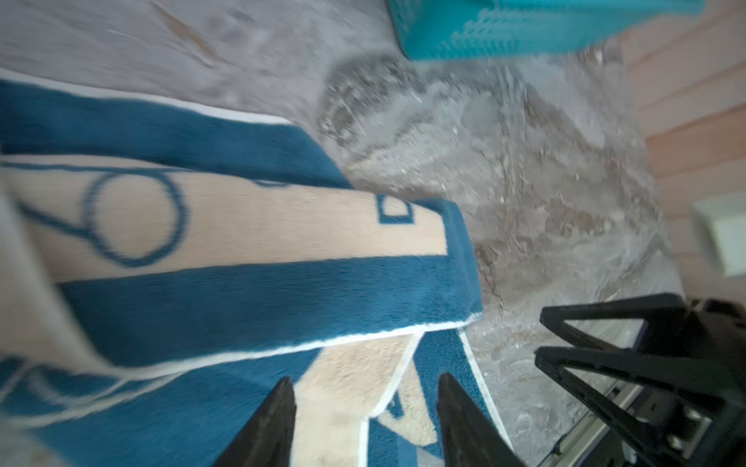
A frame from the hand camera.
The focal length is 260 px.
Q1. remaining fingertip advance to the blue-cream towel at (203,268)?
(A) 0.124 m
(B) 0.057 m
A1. (B)

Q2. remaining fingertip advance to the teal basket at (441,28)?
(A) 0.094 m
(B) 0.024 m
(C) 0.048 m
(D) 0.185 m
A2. (D)

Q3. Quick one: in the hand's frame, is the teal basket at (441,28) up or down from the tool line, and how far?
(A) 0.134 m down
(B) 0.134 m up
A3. (B)

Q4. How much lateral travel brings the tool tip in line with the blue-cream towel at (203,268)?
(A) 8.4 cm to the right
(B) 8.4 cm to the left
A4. (B)

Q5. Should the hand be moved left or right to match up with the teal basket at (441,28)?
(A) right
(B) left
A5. (A)

